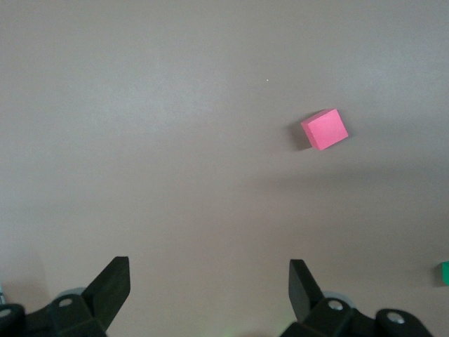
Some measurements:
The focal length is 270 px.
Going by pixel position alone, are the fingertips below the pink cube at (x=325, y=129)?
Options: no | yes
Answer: yes
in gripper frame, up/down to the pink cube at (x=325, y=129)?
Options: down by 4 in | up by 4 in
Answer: up by 4 in
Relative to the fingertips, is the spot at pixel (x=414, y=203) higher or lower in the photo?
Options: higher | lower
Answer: higher
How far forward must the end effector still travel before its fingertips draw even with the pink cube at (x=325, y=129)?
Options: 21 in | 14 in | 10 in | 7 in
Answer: 14 in
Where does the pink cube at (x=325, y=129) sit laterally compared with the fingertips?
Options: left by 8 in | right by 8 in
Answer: right by 8 in
